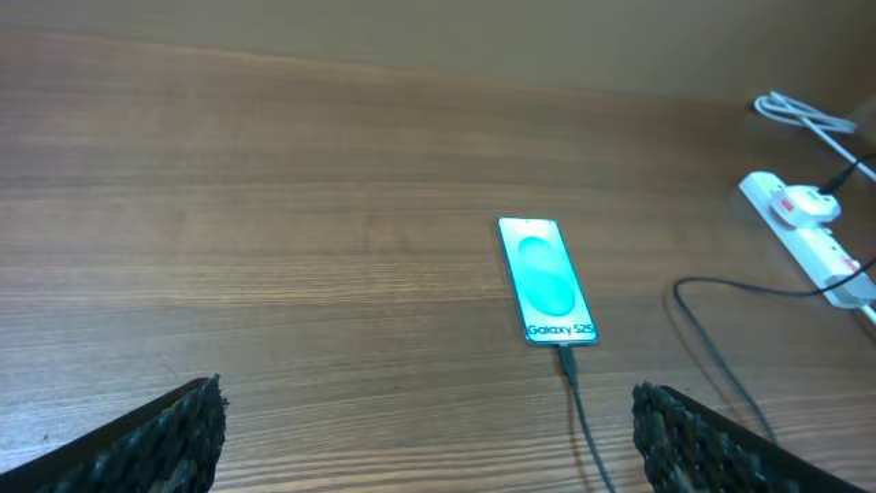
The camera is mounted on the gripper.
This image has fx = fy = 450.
The phone is to the right of the end effector, true? Answer: Yes
